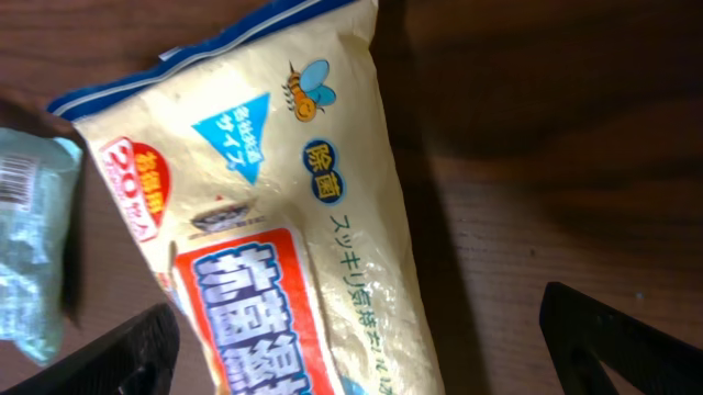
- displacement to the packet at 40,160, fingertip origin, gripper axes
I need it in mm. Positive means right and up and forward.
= [-154, 14, 94]
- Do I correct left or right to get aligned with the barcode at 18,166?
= left
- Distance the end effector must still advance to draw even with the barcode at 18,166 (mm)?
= 90
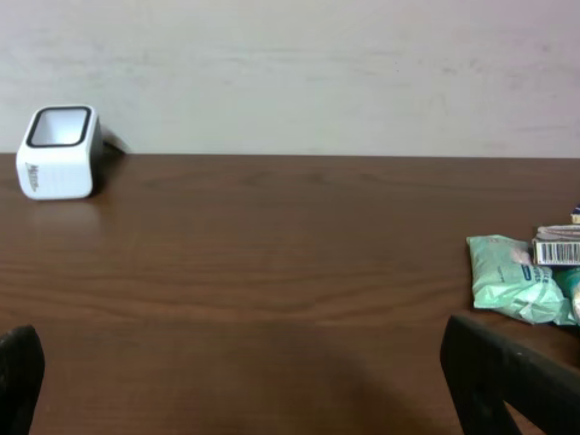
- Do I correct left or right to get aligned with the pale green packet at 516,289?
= right
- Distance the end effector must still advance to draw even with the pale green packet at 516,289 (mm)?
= 191
